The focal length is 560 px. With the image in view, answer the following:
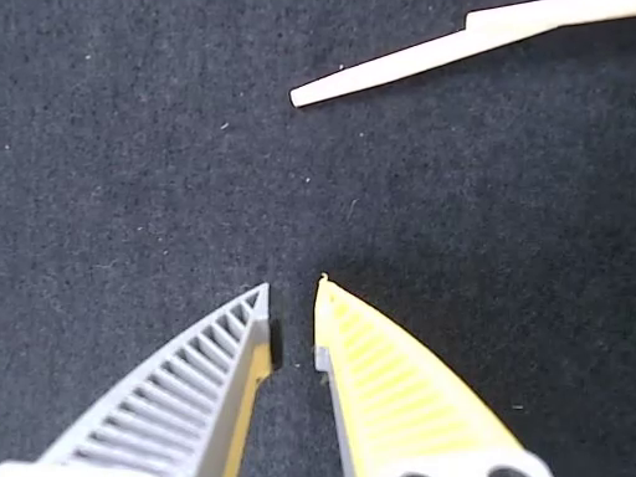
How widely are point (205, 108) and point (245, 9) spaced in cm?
2.6

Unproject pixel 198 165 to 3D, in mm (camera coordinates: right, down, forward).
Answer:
(-30, -18, 139)

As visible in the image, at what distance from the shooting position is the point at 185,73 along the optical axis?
0.140 meters

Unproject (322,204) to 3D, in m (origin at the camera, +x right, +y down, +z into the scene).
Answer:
(0.001, -0.008, 0.134)

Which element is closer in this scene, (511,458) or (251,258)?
(511,458)

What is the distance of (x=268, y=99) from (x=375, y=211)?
38mm

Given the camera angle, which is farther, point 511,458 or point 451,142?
point 451,142

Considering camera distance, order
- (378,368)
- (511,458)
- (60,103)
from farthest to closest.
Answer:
(60,103), (378,368), (511,458)

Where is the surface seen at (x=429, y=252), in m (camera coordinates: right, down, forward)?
(0.025, 0.003, 0.129)

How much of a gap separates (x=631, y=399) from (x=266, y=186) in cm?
9.2

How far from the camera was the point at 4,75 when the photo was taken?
0.149 m

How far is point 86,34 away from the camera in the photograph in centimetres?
14.4

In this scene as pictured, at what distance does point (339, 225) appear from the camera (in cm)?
13.3

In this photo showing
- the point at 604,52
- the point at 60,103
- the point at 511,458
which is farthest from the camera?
the point at 60,103

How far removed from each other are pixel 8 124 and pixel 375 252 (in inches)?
4.07

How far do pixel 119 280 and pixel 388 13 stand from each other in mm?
93

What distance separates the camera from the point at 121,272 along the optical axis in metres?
0.143

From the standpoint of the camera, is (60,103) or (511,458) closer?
(511,458)

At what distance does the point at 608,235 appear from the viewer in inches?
4.84

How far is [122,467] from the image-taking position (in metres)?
0.079

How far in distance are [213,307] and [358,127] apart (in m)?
0.056

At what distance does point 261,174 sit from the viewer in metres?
0.136

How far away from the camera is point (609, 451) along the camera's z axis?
12.4 centimetres
